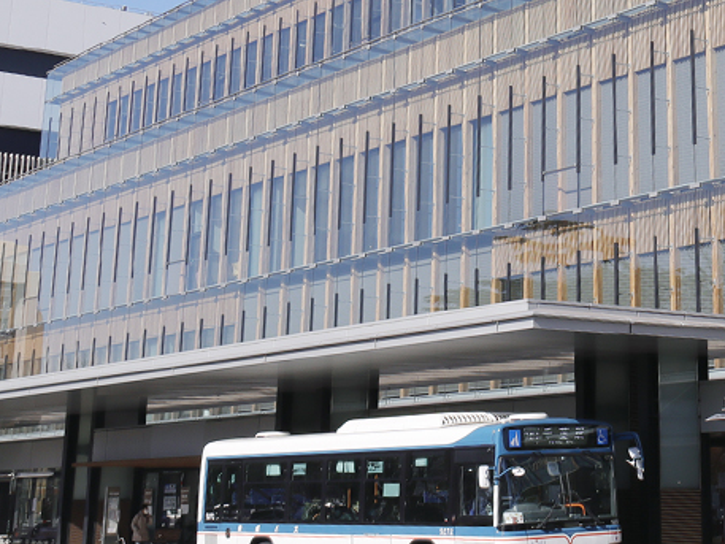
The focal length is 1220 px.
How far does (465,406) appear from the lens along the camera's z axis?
33.1 meters

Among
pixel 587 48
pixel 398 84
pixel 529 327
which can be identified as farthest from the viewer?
pixel 398 84

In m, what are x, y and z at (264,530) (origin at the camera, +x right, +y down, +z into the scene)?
(-1.88, 4.95, 23.53)

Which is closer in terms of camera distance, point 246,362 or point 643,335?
point 643,335

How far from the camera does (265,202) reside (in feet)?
137

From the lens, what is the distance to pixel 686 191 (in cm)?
2870

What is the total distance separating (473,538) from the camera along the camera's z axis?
18.9m

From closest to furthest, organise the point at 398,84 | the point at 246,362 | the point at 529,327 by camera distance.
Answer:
1. the point at 529,327
2. the point at 246,362
3. the point at 398,84

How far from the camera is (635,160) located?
3008 centimetres

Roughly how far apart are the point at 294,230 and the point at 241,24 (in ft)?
35.1

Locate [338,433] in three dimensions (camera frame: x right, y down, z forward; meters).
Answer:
(-0.43, 2.97, 22.49)

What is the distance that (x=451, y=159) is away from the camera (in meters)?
35.5

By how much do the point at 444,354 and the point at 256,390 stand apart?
10.5 meters

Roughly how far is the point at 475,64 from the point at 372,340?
14043mm

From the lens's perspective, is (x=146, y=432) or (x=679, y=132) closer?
(x=679, y=132)

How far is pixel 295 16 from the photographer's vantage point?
146ft

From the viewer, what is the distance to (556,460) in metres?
19.4

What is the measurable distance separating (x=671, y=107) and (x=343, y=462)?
13.1 meters

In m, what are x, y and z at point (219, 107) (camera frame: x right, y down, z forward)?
(-5.23, -6.05, 45.02)

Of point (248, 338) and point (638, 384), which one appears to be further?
point (248, 338)

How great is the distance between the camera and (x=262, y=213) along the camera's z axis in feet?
137

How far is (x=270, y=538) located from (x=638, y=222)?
1242cm

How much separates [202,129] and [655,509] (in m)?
28.0
